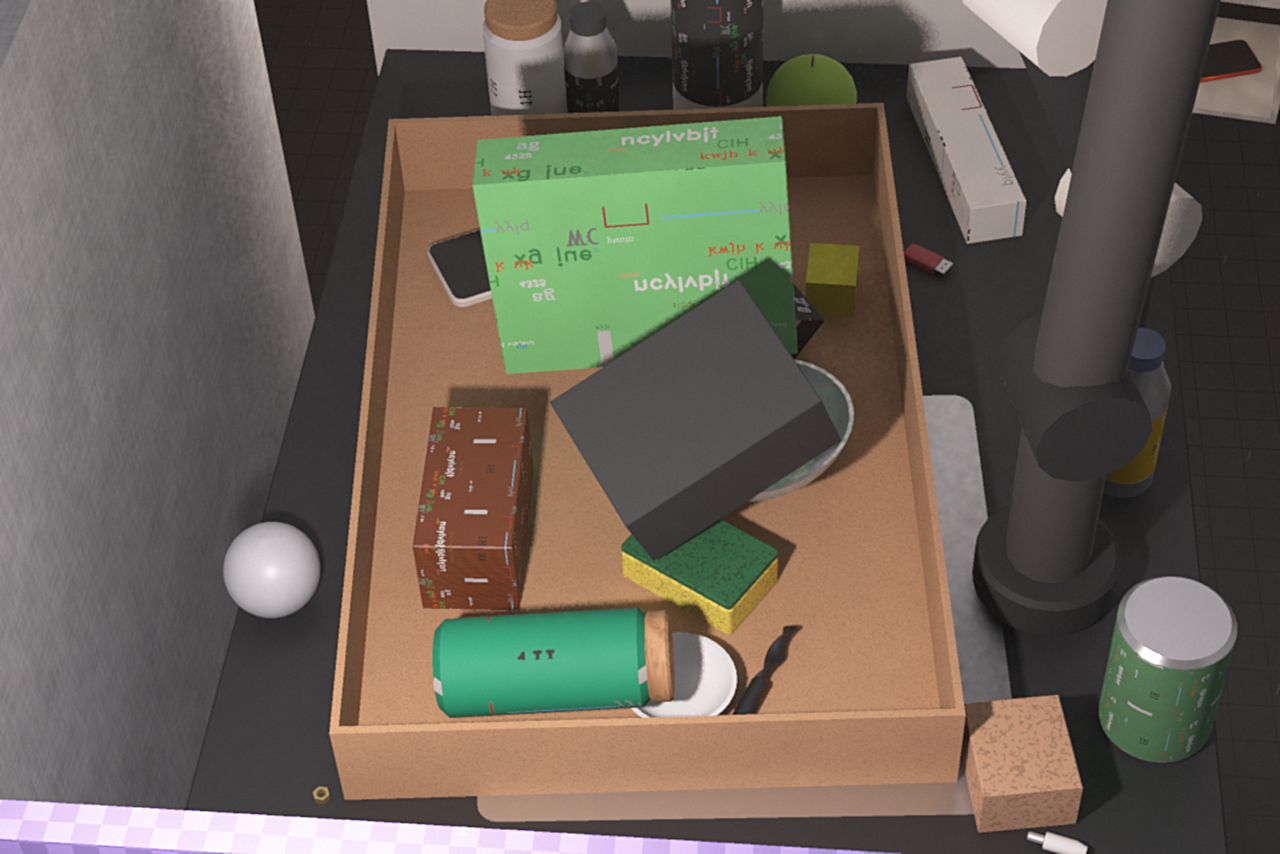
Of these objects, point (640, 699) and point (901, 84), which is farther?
point (901, 84)

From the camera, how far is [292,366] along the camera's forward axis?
2.215 meters

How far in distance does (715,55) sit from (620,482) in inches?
19.52

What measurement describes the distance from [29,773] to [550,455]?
0.432 meters

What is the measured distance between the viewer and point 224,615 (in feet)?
6.575

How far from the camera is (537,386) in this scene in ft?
5.634

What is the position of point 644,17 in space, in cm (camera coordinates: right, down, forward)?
(0.4, -35.6, 195.9)

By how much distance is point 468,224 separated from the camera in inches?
72.58

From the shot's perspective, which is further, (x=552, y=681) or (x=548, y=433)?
(x=548, y=433)

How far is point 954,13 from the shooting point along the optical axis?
1.926 metres

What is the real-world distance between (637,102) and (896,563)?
0.551 m

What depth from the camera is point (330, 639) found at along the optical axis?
1565mm

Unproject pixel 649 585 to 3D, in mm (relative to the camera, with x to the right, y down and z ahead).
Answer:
(7, 111, 1574)

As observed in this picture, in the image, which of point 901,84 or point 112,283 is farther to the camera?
point 901,84

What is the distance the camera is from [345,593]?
4.906ft

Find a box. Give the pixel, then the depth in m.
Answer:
(630, 234), 1.575 m

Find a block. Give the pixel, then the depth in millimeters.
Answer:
(832, 278), 1738 millimeters

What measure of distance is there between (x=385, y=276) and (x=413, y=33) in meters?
0.353

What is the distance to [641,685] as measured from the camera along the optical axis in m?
1.447
